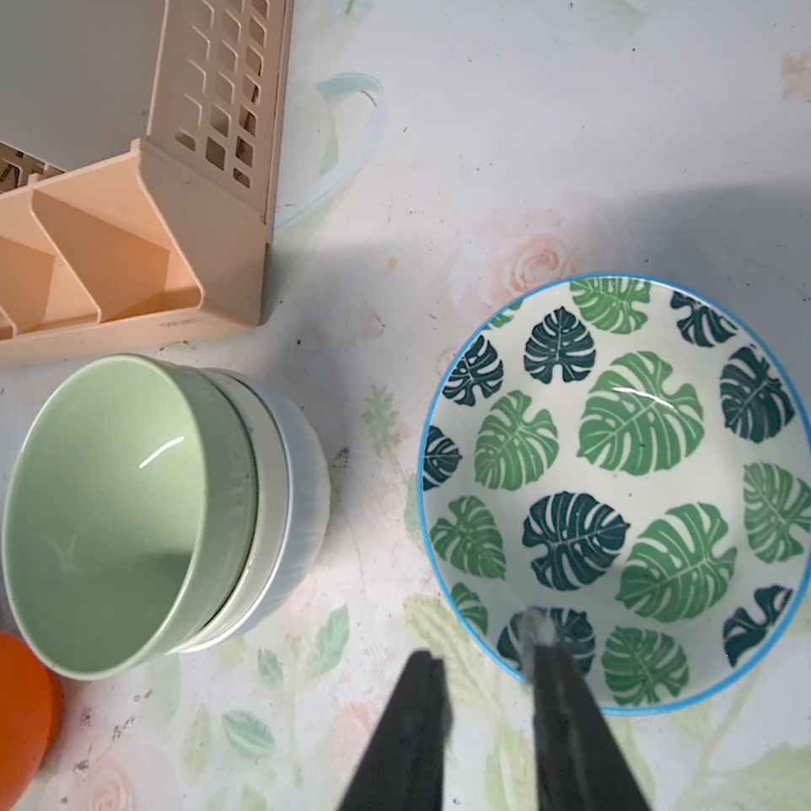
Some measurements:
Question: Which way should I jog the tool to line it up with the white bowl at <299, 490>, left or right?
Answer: Left.

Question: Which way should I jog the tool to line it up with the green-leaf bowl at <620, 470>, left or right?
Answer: Right.

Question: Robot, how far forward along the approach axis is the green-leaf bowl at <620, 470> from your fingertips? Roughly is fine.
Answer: About 12 cm.

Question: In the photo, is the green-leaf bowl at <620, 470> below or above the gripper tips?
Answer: Above.

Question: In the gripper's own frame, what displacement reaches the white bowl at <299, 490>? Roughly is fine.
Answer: Left: 8 cm / down: 8 cm / forward: 13 cm.

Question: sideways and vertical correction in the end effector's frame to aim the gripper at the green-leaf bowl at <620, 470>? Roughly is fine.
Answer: Right: 6 cm / down: 5 cm.

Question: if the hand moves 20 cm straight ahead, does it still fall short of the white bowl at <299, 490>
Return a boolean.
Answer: False

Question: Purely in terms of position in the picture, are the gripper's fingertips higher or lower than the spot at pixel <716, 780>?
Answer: Higher.

